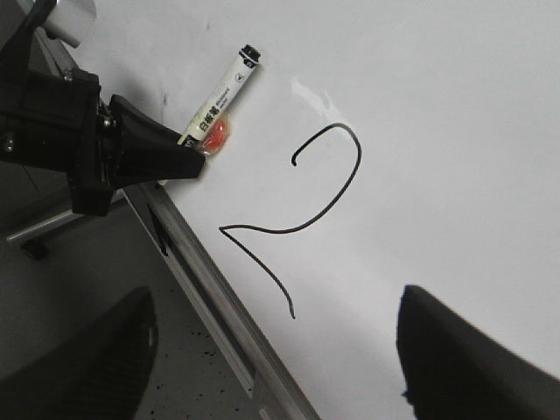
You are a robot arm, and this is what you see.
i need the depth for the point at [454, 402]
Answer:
8.5 cm
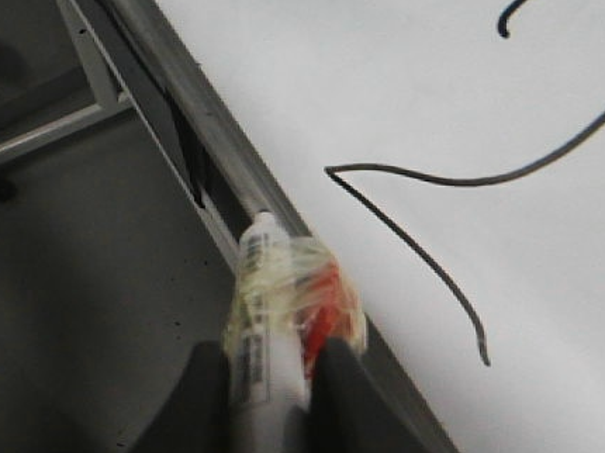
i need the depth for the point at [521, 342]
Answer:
22.5 cm
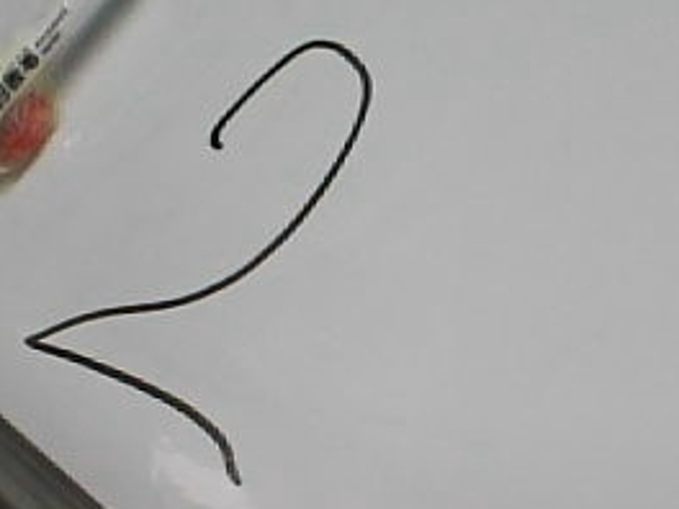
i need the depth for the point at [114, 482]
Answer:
34.6 cm
